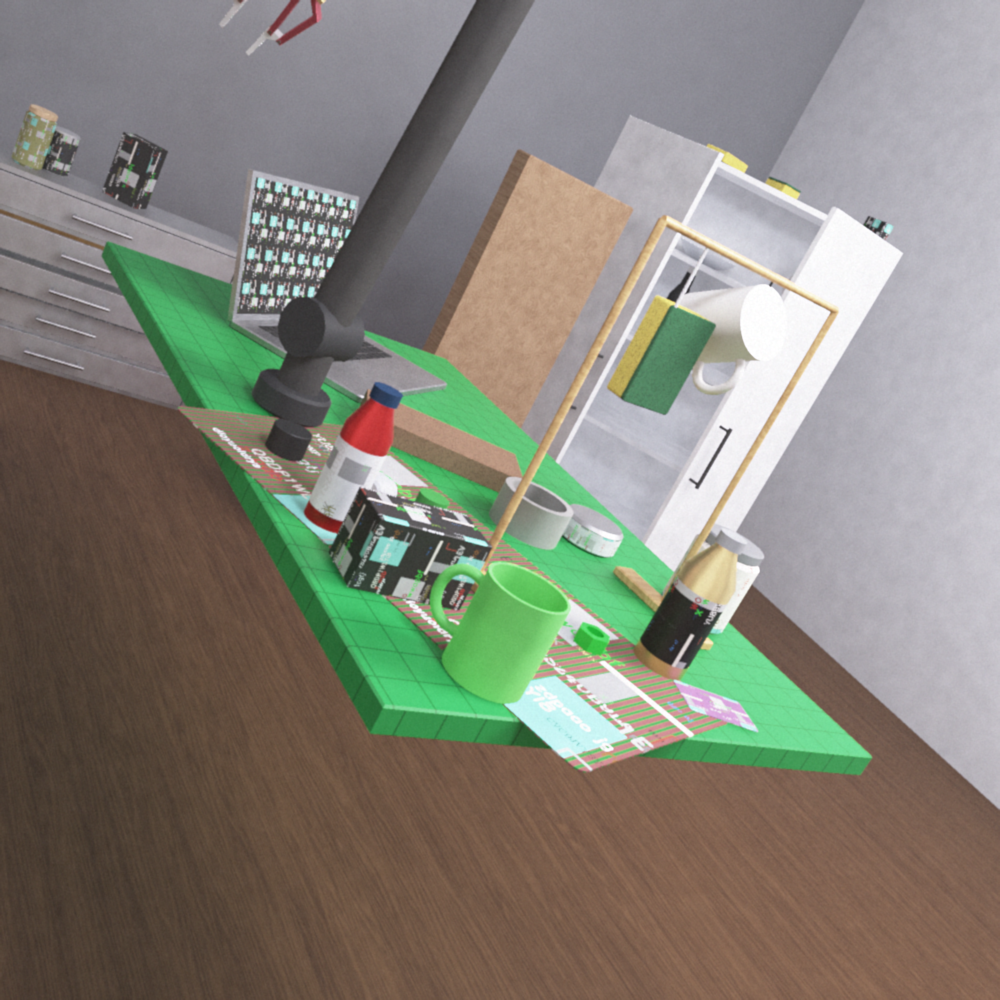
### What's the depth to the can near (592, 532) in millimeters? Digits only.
1376

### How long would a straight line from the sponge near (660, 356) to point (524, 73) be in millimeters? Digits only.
3371

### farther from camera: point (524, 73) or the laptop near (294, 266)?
point (524, 73)

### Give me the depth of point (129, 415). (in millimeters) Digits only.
2893

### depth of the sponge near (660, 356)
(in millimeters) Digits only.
1090

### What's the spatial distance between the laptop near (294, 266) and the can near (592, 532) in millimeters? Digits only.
667

